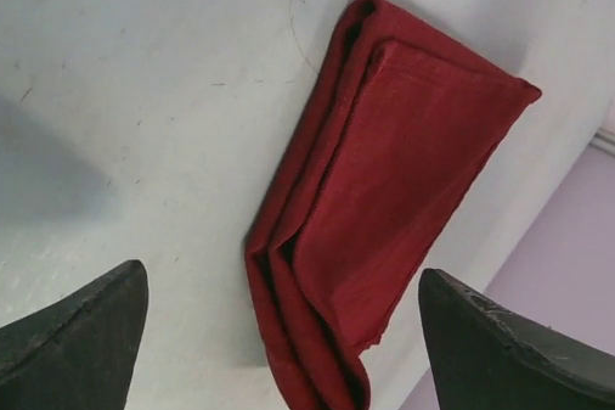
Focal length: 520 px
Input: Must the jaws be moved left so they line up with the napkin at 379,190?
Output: no
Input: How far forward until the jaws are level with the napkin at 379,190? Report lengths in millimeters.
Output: 98 millimeters
